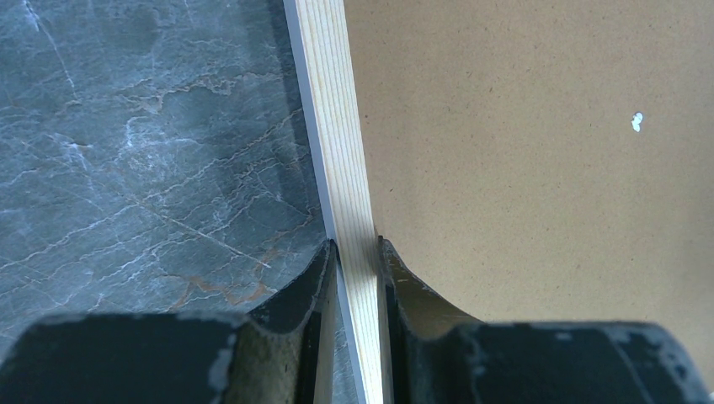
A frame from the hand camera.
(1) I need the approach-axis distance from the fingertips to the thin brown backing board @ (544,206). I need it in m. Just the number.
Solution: 0.031
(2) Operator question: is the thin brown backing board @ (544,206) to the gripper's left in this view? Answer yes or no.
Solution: No
